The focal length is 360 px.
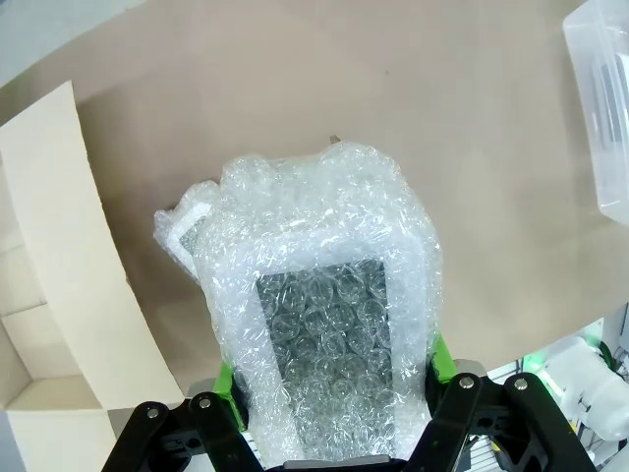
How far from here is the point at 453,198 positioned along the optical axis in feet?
1.47

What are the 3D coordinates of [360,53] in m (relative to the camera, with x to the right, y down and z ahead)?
(0.066, -0.236, 0.397)

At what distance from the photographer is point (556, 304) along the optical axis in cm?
50.2

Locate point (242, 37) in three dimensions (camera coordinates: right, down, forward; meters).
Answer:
(-0.077, -0.246, 0.374)

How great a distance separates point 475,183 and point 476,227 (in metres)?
0.06

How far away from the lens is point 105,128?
0.37 m

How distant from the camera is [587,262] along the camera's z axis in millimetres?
492

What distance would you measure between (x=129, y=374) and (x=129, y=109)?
0.30m

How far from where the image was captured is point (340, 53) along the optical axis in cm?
39.4

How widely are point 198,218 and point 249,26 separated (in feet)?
0.79

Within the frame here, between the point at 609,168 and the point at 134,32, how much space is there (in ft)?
2.25

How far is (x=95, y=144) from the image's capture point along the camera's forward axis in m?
0.37

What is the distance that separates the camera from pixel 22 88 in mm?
338

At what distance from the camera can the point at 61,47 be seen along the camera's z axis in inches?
13.27

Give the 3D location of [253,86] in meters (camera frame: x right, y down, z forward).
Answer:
(-0.063, -0.185, 0.388)

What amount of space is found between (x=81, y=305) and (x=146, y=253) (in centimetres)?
12.2

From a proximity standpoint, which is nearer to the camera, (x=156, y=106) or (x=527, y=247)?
(x=156, y=106)

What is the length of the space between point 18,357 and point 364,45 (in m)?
0.67

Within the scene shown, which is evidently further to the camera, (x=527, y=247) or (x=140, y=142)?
(x=527, y=247)

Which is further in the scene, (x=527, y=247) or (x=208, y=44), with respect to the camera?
(x=527, y=247)

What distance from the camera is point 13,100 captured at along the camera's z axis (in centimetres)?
33.9
